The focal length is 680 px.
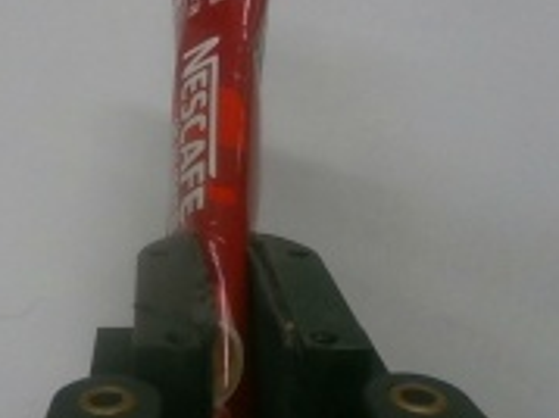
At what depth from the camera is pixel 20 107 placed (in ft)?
0.612

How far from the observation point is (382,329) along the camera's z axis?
0.153 metres

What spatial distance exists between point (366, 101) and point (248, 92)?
8.5cm

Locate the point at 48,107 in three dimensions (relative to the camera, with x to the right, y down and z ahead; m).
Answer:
(-0.066, -0.029, 0.187)

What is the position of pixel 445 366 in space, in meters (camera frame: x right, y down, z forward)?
(0.034, 0.033, 0.150)

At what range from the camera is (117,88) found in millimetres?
192

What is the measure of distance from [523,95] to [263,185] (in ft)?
0.249

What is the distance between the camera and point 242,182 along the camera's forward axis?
10.4 cm

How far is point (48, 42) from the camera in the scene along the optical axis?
20.3 cm

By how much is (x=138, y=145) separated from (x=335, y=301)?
109mm

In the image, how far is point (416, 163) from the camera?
18.1 centimetres

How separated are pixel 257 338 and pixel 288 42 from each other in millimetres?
136

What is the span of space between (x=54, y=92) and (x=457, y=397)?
0.502 ft

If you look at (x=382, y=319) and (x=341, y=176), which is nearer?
(x=382, y=319)

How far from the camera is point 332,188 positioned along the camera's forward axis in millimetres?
175

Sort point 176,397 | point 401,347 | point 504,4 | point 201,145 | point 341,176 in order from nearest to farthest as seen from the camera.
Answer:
point 176,397
point 201,145
point 401,347
point 341,176
point 504,4

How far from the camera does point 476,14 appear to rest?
217 mm

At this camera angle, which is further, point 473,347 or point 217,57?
point 473,347

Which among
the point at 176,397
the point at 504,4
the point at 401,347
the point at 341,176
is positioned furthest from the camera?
the point at 504,4

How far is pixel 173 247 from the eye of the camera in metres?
0.094

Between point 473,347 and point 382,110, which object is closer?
point 473,347

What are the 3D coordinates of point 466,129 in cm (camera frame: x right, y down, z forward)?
(4.7, -2.0, 18.9)
